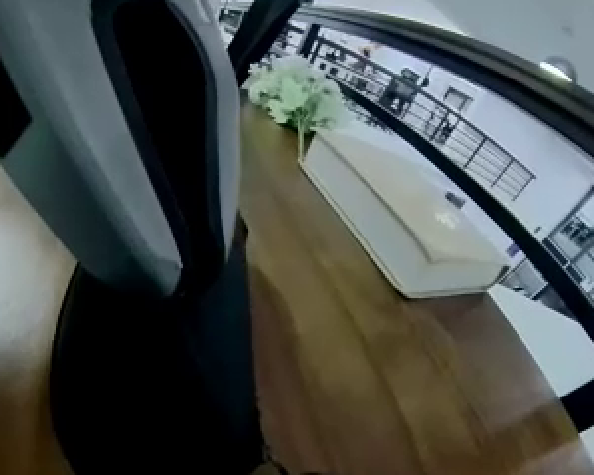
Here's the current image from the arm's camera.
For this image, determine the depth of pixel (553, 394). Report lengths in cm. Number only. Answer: 21
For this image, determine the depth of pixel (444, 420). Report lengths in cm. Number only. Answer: 15
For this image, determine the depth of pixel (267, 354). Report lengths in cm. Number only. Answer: 14
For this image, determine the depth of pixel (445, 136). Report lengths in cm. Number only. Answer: 479
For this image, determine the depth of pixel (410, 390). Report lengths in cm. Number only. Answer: 16
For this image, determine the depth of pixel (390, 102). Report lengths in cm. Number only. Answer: 451
